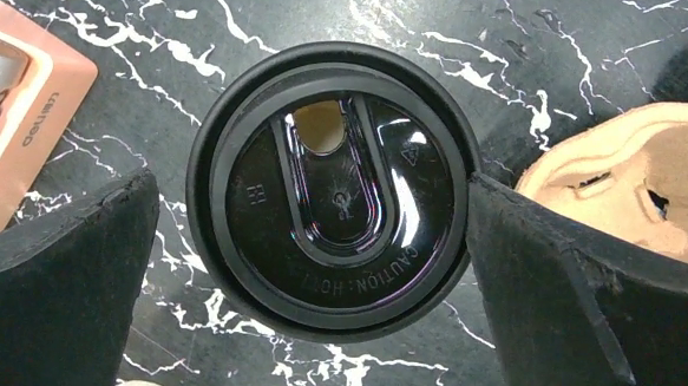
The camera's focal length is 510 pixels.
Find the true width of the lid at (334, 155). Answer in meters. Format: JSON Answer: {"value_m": 0.077}
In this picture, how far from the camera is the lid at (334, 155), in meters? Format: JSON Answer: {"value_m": 0.141}
